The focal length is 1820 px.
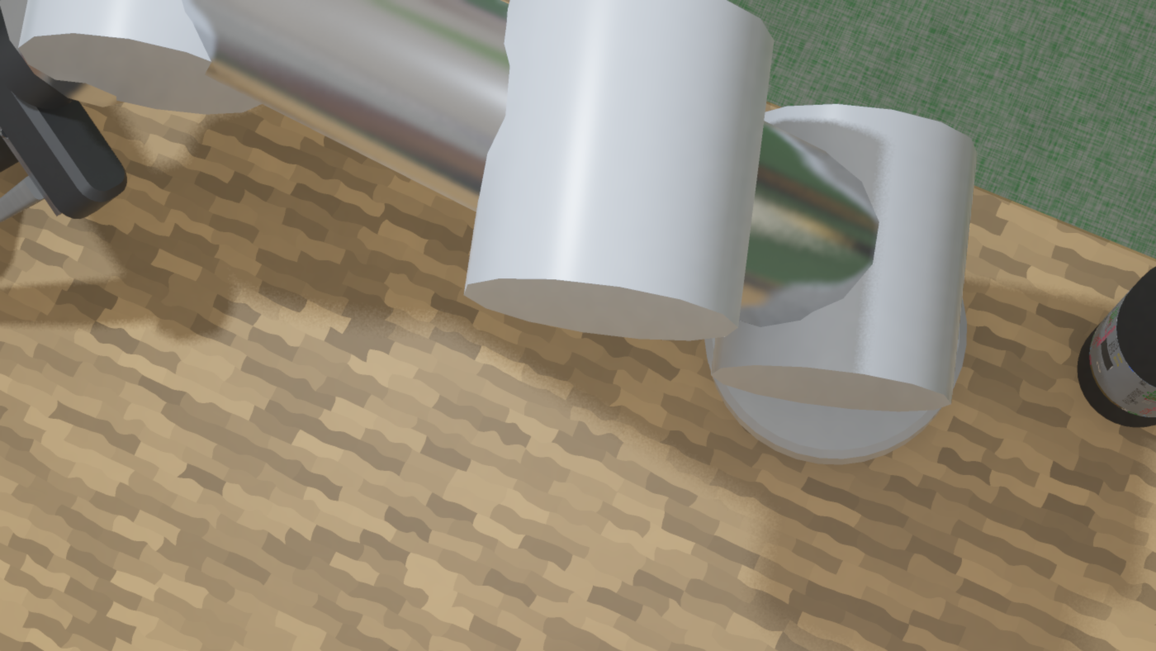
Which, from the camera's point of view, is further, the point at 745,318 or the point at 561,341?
the point at 561,341

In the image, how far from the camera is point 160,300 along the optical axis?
1.019 meters

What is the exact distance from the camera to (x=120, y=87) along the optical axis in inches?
31.38

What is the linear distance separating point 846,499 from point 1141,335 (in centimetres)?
20.3

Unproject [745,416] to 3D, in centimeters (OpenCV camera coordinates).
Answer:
(8.6, 4.7, 93.7)

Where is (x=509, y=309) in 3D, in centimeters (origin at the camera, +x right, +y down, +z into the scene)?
(-2.6, -0.6, 69.9)

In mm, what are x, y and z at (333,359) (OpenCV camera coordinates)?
(-135, 19, 1001)

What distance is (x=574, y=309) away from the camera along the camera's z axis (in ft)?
2.230

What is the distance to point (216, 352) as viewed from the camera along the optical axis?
1.009 meters

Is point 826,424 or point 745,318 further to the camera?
point 826,424

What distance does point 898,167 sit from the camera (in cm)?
74.9

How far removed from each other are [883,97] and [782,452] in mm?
889

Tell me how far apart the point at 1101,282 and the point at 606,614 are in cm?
31.5

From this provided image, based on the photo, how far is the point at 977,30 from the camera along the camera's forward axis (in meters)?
1.776

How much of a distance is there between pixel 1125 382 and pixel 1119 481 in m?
0.098

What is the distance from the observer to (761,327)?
750 mm

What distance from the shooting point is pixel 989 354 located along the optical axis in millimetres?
962

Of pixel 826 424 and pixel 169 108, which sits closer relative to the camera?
pixel 169 108

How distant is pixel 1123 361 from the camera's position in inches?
33.22

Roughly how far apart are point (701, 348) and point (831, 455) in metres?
0.098

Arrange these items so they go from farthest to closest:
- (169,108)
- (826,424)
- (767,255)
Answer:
(826,424) → (169,108) → (767,255)

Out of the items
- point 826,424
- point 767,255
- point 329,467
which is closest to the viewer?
point 767,255

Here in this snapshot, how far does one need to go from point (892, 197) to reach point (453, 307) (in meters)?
0.324
